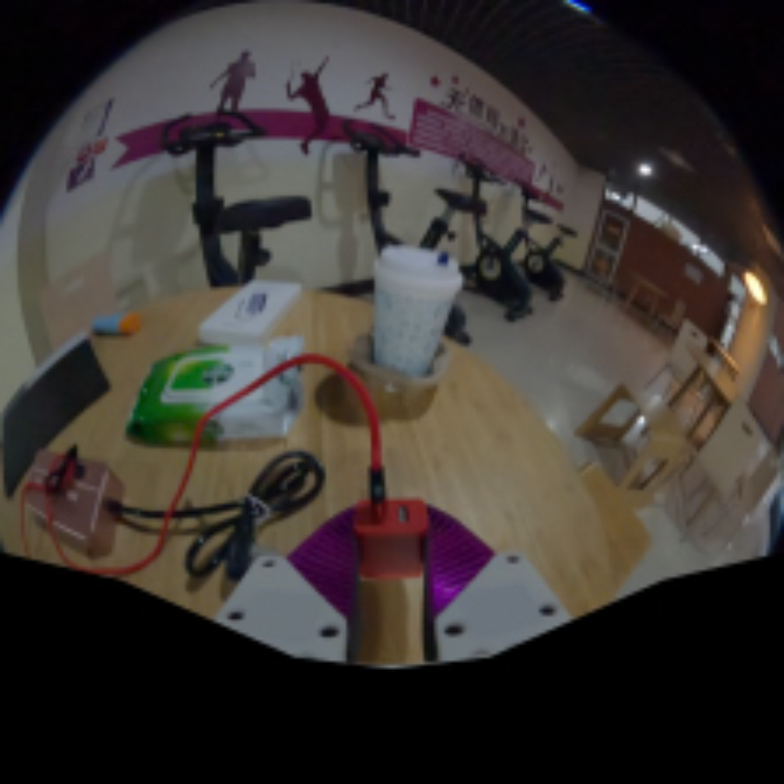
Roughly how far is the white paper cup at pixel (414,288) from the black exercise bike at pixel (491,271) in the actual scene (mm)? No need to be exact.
2924
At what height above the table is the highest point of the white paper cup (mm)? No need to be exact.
154
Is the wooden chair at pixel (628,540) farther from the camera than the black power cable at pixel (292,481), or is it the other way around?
wooden chair
